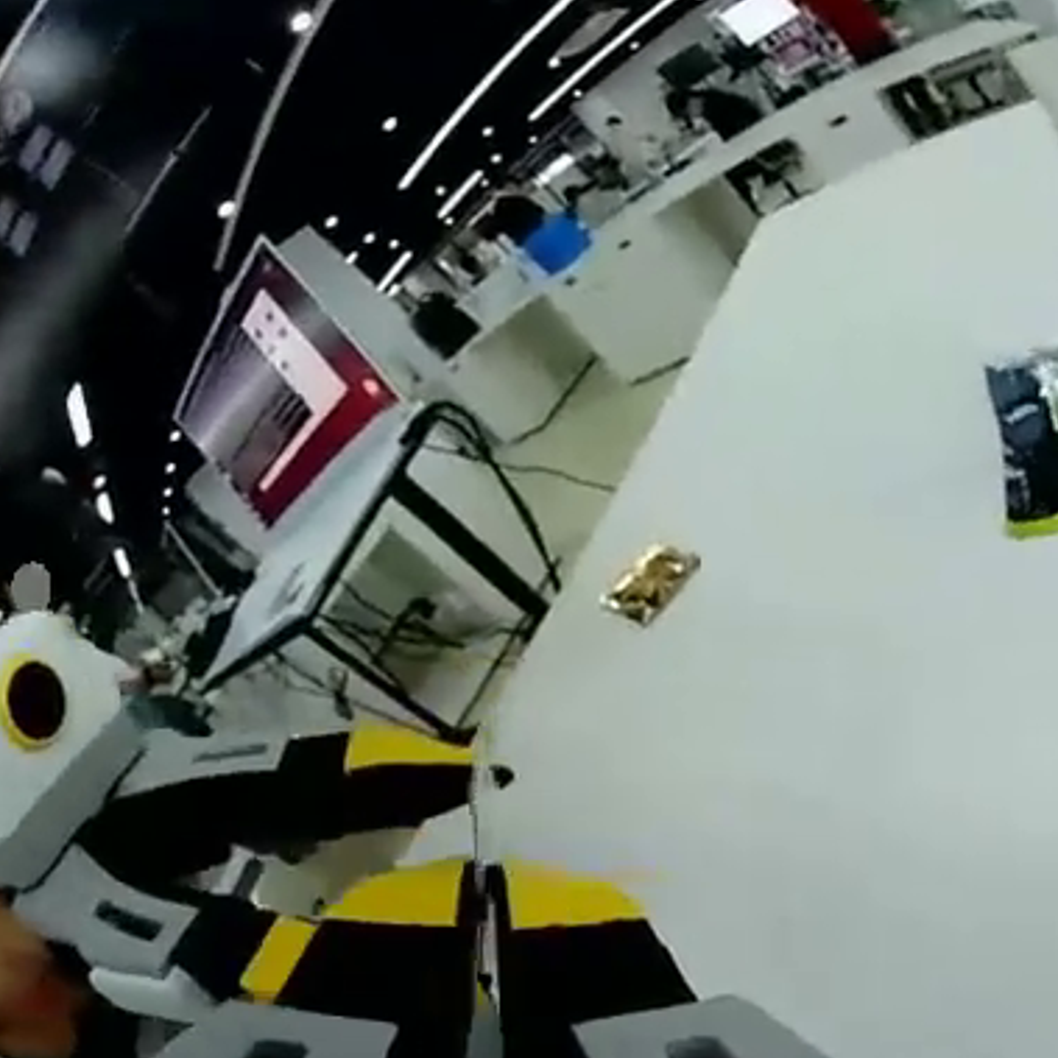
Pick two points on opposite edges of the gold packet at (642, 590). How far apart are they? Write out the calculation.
Actual size ~ 6.8 cm
Edges: (617, 616), (682, 551)
Size in the image = sqrt((682 - 617)**2 + (616 - 551)**2) = 92 px
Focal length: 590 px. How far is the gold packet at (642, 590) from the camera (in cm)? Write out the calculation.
Distance = focal length * actual size / size in the image = 590 * 6.8 / 92 = 43.6 cm
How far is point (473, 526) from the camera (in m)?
2.178
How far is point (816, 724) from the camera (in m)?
0.237
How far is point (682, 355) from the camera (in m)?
2.710
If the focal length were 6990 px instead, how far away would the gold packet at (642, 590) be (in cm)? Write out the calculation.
Distance = focal length * actual size / size in the image = 6990 * 6.8 / 92 = 516.7 cm
